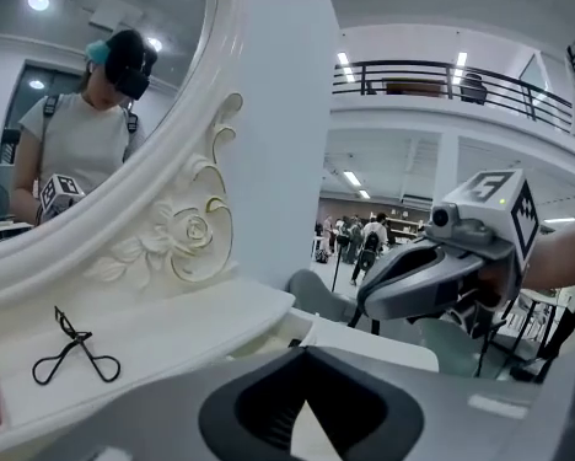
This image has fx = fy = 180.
Operator: From this vantage point, how far off is the surface at <258, 337> in centimeters?
Robot: 20.3
Operator: From this vantage point, how far off is the surface at <310, 171> in centimeters?
Robot: 65.6
Operator: From this vantage point, how far off is the surface at <309, 103> in centimeters?
Robot: 56.5
